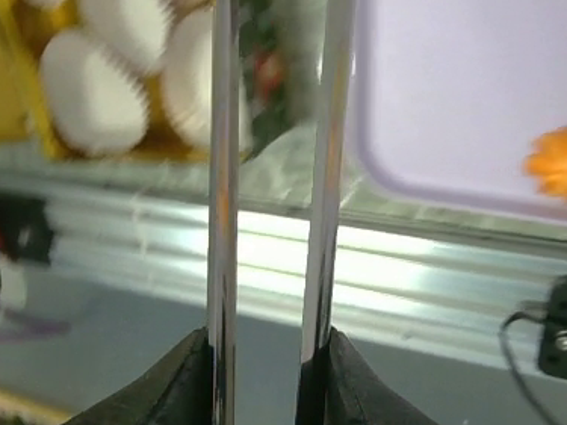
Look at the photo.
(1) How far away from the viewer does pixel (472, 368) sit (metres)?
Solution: 0.397 m, roughly.
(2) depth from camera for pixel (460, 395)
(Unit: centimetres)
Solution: I'd estimate 41.0 cm.
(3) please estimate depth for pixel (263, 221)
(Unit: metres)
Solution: Around 0.422 m.
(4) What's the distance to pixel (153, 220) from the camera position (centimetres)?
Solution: Its depth is about 46.9 cm.
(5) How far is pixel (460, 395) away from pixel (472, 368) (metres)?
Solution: Roughly 0.027 m.
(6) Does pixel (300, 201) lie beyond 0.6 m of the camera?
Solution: No
